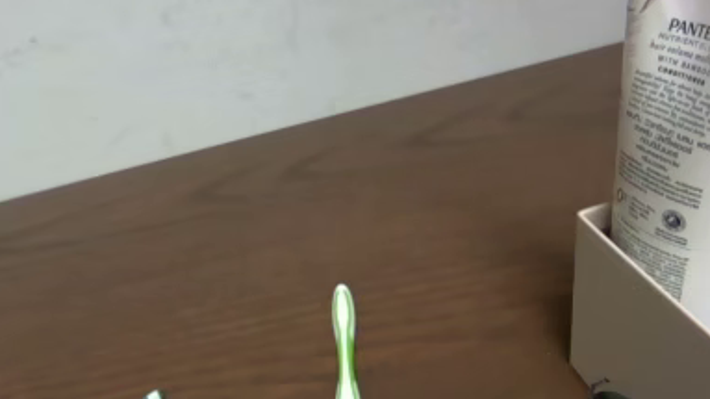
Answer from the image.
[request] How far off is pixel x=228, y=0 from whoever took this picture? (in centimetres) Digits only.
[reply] 55.3
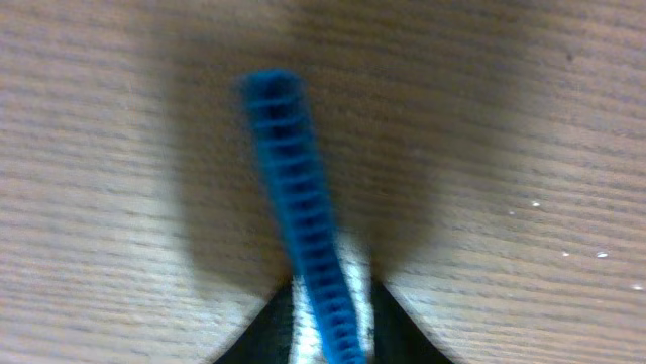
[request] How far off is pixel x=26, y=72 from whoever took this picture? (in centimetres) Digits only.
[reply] 7.3
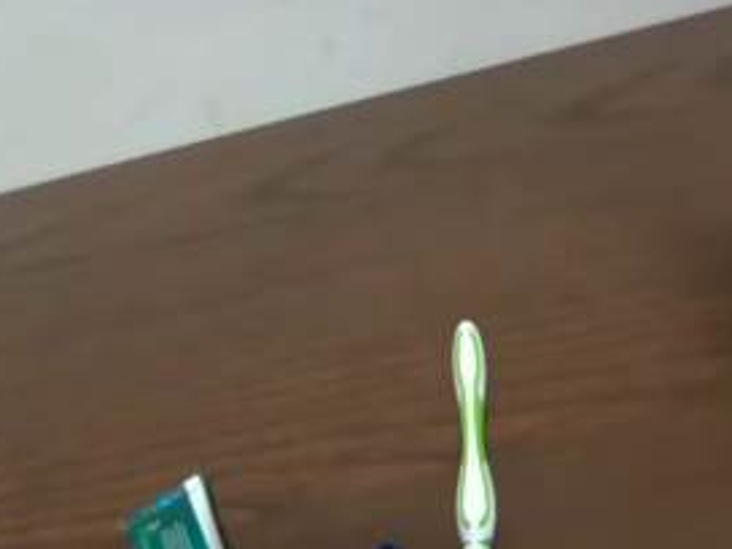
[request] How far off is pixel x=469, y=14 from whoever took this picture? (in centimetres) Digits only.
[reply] 59.6
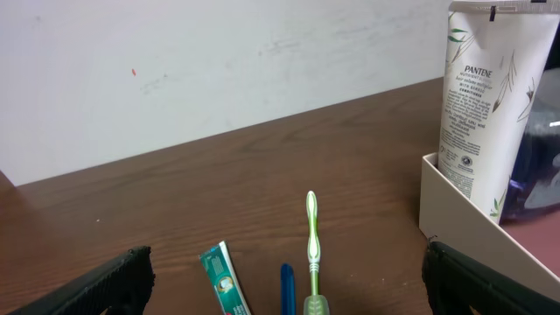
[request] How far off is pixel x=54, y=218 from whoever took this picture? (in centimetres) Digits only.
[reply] 48.7
